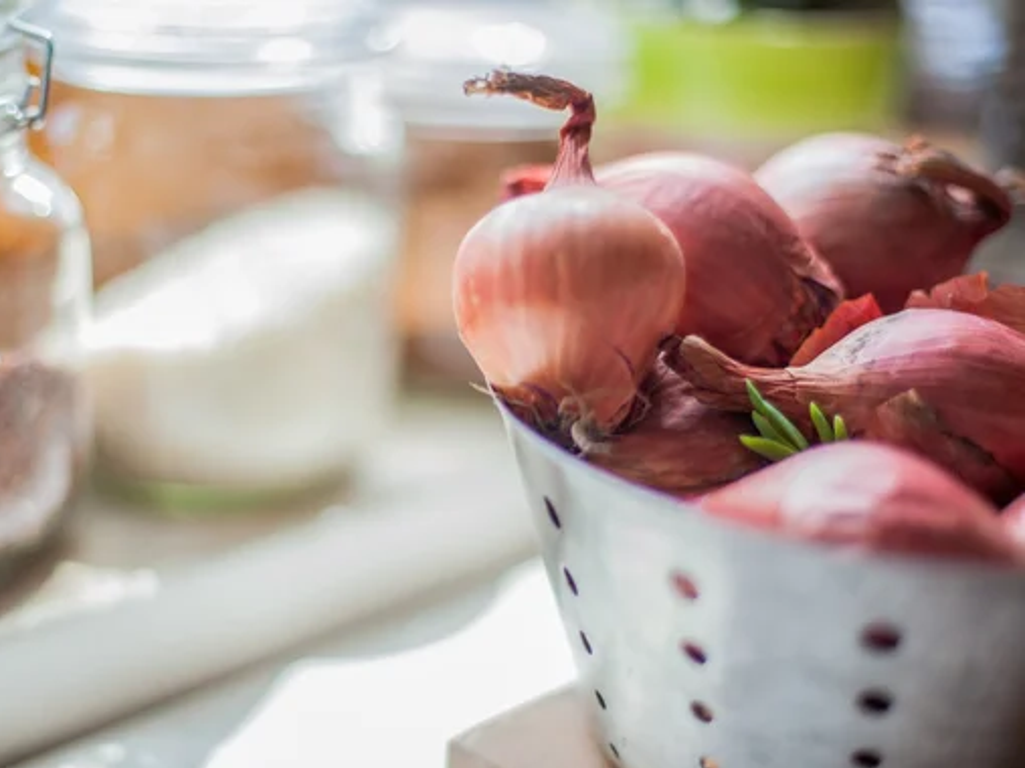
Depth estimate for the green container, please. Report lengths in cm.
95.5 centimetres
